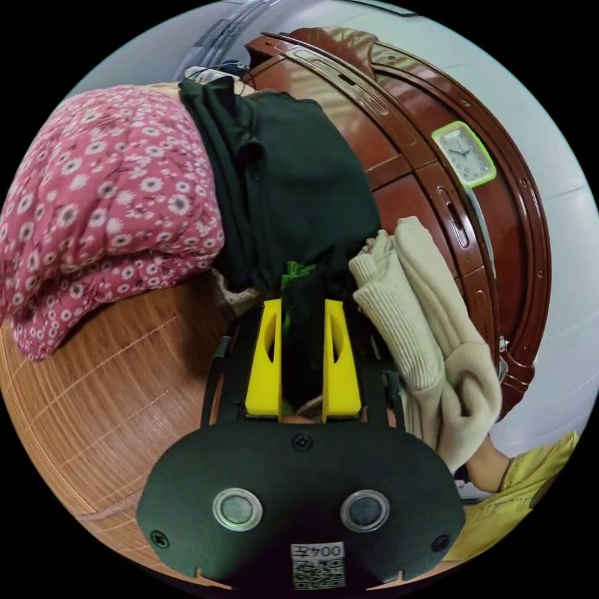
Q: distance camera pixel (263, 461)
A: Roughly 4.0 centimetres.
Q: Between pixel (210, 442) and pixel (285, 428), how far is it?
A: Roughly 2.6 centimetres.
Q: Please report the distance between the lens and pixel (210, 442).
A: Roughly 4.2 centimetres.
